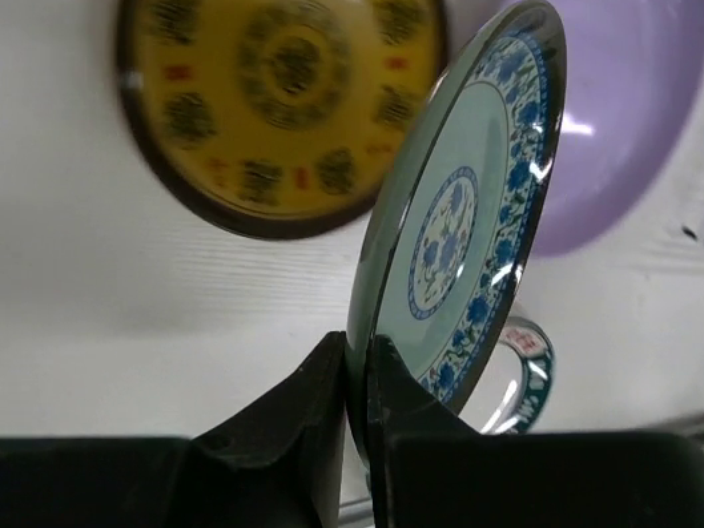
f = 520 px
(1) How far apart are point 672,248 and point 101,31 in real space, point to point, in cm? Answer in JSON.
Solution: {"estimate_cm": 48.2}
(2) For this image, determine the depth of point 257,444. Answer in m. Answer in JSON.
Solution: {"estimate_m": 0.071}
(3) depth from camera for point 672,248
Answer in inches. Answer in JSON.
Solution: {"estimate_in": 18.5}
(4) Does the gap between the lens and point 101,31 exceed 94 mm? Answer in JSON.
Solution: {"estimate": true}
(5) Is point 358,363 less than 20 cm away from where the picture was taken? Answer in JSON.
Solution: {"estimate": true}
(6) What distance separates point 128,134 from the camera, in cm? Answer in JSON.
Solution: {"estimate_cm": 21.6}
